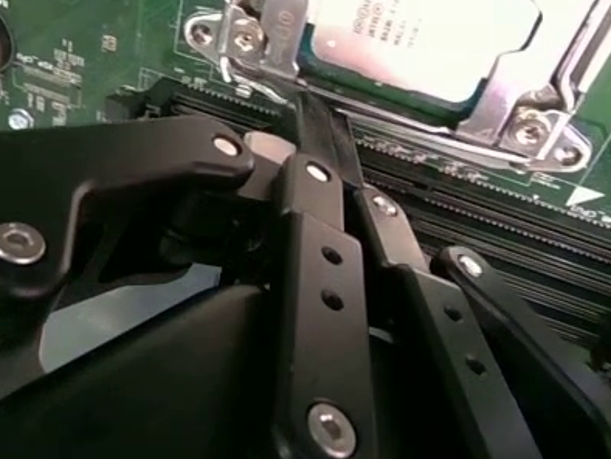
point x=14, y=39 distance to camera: 16.5 cm
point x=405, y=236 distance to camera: 12.3 cm
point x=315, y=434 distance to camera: 6.6 cm
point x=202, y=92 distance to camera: 16.2 cm
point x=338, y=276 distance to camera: 9.2 cm
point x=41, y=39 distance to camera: 16.3 cm
